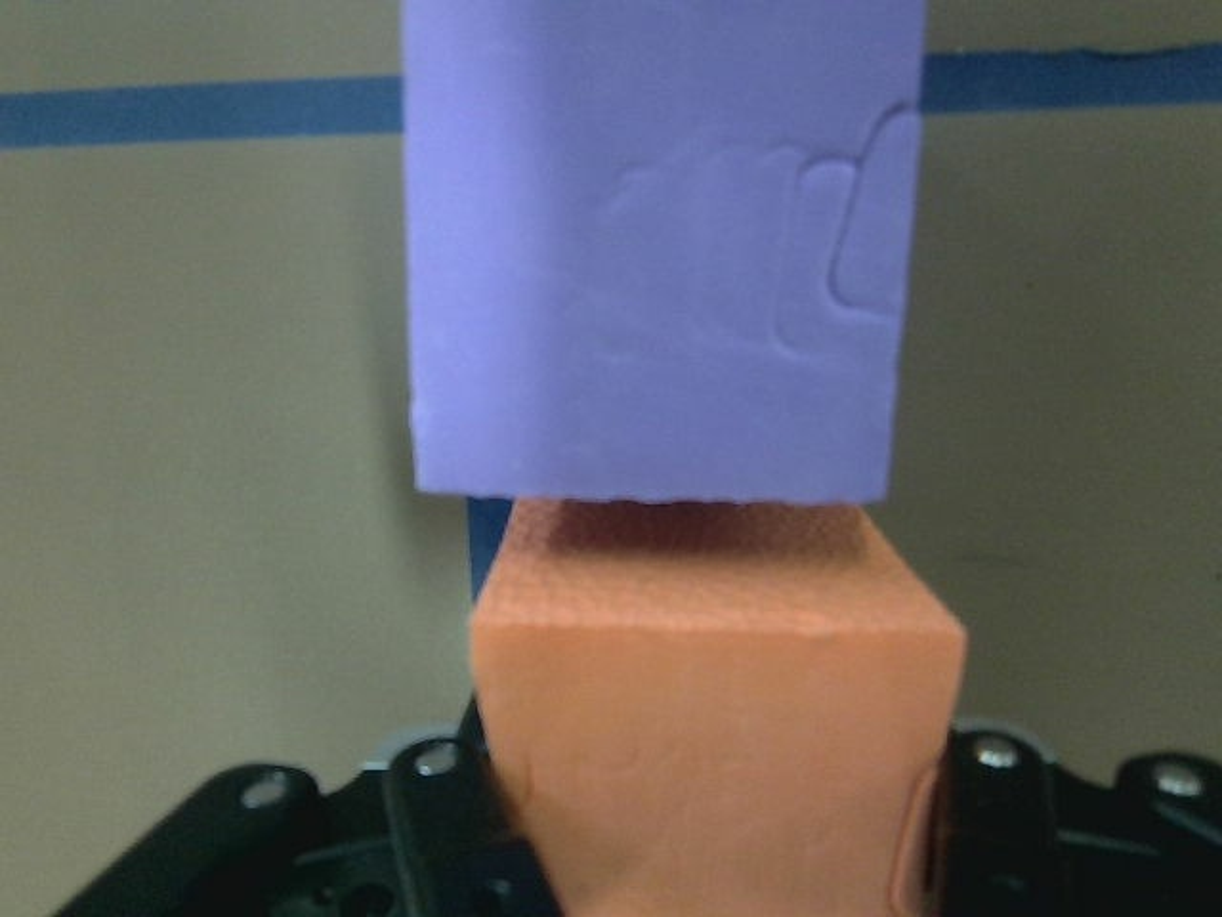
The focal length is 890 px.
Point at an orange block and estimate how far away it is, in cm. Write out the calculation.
Position in the image: (716, 736)
Edge pixels: (480, 708), (951, 708)
Apparent span = 951 - 480 = 471 px
Real span ≈ 5.3 cm
Distance = focal length * real span / apparent span = 890 * 5.3 / 471 = 10.0 cm
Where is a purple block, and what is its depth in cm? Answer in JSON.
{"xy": [659, 249], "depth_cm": 9.8}
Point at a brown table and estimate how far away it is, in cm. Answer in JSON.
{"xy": [210, 478], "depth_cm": 17.5}
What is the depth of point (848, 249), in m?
0.098
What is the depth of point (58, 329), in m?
0.170
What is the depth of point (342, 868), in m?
0.095
